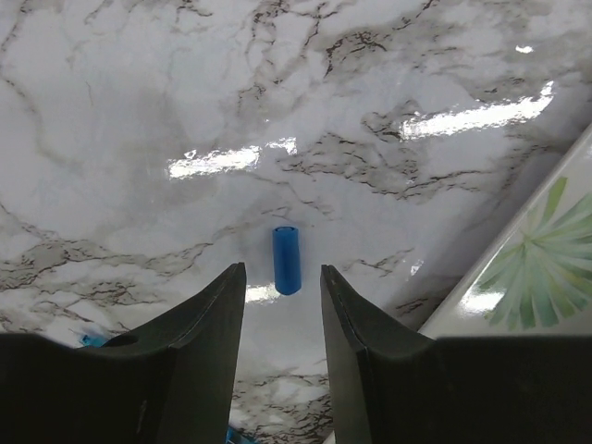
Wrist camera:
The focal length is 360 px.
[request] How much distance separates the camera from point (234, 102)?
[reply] 0.157 metres.
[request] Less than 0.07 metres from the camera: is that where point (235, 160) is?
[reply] No.
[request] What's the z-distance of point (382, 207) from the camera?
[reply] 0.165 metres.
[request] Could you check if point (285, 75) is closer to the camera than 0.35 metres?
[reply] Yes.
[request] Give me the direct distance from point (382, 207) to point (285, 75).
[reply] 0.072 metres.
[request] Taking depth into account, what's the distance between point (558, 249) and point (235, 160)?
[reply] 0.150 metres.
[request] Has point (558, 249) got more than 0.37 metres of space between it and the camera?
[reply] No.
